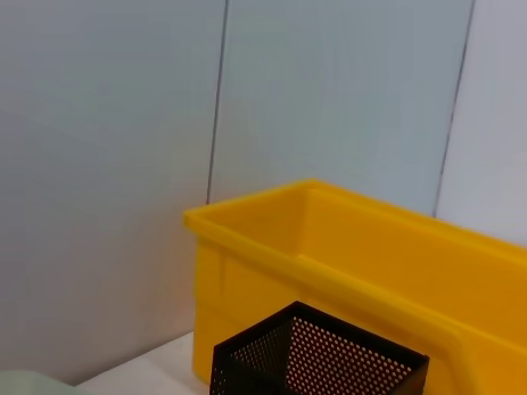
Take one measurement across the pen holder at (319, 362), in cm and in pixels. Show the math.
True size ≈ 9.9 cm
Opposite edges: (213, 354), (421, 354)
Size in pixels = 421 - 213 = 208 px
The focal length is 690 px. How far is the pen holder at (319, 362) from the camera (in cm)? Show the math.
Distance = focal length × true size / size in pixels = 690 × 9.9 / 208 = 32.8 cm
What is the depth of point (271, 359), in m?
0.358
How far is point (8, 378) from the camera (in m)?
0.365
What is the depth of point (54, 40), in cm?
39.3
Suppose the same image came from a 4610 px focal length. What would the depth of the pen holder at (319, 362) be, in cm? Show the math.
Distance = focal length × true size / size in pixels = 4610 × 9.9 / 208 = 219.4 cm
